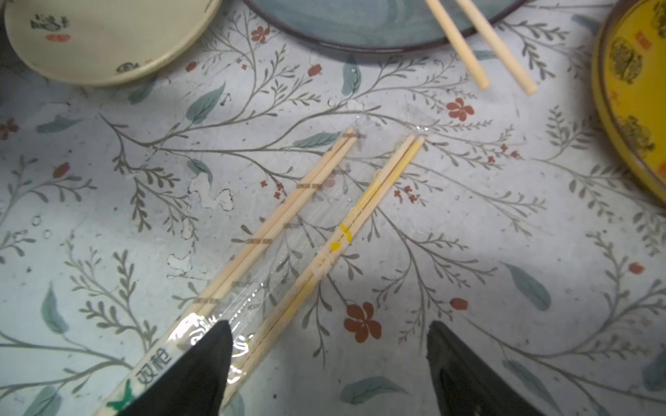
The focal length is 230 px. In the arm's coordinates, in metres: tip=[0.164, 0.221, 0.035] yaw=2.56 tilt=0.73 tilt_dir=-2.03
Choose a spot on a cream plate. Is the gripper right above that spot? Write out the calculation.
Cream plate: pixel (86, 42)
Going straight down, the gripper lands at: (336, 323)
Gap right in the image ≈ -0.172 m
Gap up in the image ≈ 0.165 m
Image right, in the arm's axes = (cos(yaw), sin(yaw)) = (cos(2.56), sin(2.56)) = (-0.836, 0.549)
Image up, in the arm's axes = (-sin(yaw), cos(yaw)) = (-0.549, -0.836)
Move = gap right × image right + gap up × image up = -0.172 × (-0.836, 0.549) + 0.165 × (-0.549, -0.836) = (0.053, -0.232) m
Goal = tip + move = (0.164, 0.221) + (0.053, -0.232) = (0.217, -0.011) m
Distance to move = √(0.053² + (-0.232)²) = 0.238 m
Lined up (within 0.02 m)? 0.238 ≥ 0.02, so no
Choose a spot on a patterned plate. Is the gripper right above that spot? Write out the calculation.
Patterned plate: pixel (373, 26)
Going straight down, the gripper lands at: (336, 323)
Gap right in the image ≈ 0.023 m
Gap up in the image ≈ 0.151 m
Image right, in the arm's axes = (cos(yaw), sin(yaw)) = (cos(2.56), sin(2.56)) = (-0.836, 0.549)
Image up, in the arm's axes = (-sin(yaw), cos(yaw)) = (-0.549, -0.836)
Move = gap right × image right + gap up × image up = 0.023 × (-0.836, 0.549) + 0.151 × (-0.549, -0.836) = (-0.102, -0.114) m
Goal = tip + move = (0.164, 0.221) + (-0.102, -0.114) = (0.062, 0.107) m
Distance to move = √((-0.102)² + (-0.114)²) = 0.153 m
Lined up (within 0.02 m)? 0.153 ≥ 0.02, so no
